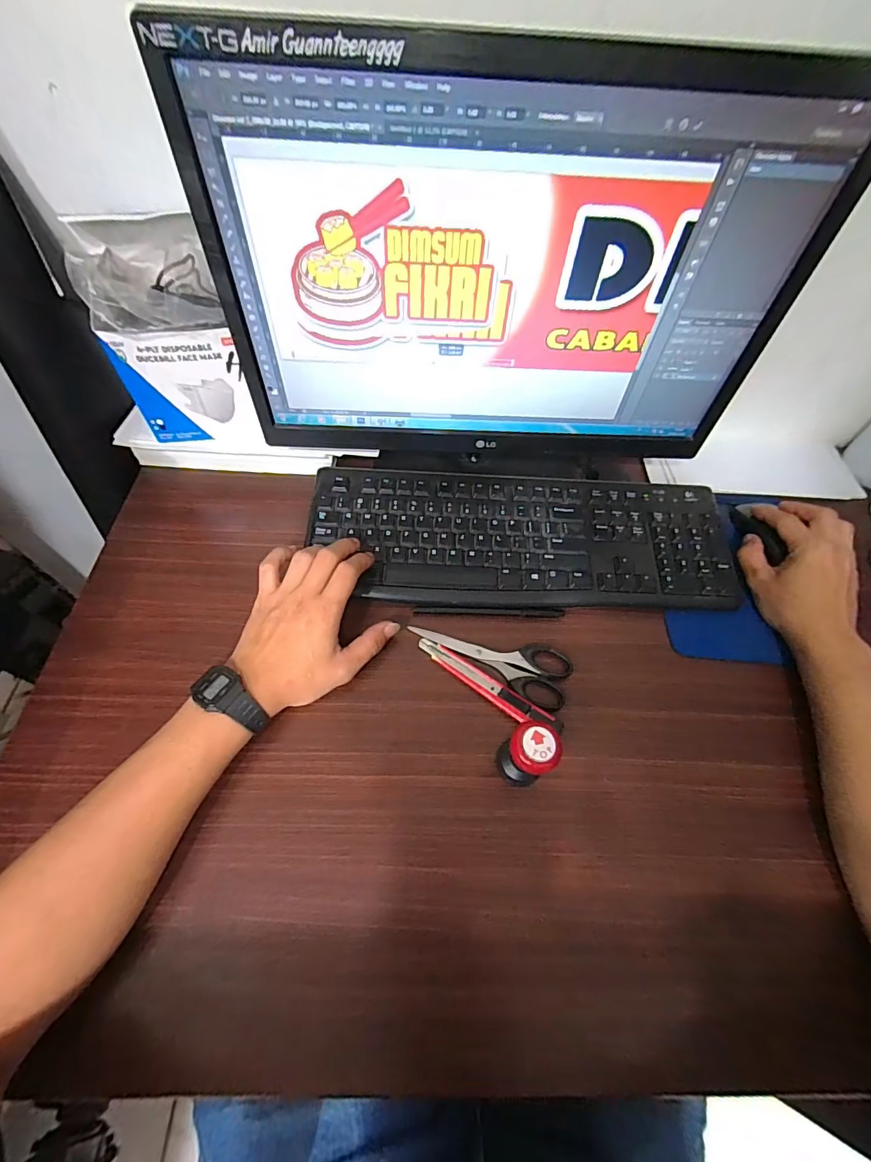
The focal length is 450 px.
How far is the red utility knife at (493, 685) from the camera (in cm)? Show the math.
Opposite edges: (419, 637), (560, 733)
Physical size across the view ≈ 15.2 cm
Apparent size = √((560 − 419)² + (733 − 637)²) = 171 px
Distance = focal length × physical size / apparent size = 450 × 15.2 / 171 = 40.0 cm
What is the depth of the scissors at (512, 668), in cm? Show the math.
Opposite edges: (410, 626), (558, 712)
Physical size across the view ≈ 16.1 cm
Apparent size = √((558 − 410)² + (712 − 626)²) = 171 px
Distance = focal length × physical size / apparent size = 450 × 16.1 / 171 = 42.4 cm
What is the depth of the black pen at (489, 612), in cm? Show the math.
Opposite edges: (412, 611), (565, 613)
Physical size across the view ≈ 15.0 cm
Apparent size = √((565 − 412)² + (613 − 611)²) = 153 px
Distance = focal length × physical size / apparent size = 450 × 15.0 / 153 = 44.1 cm
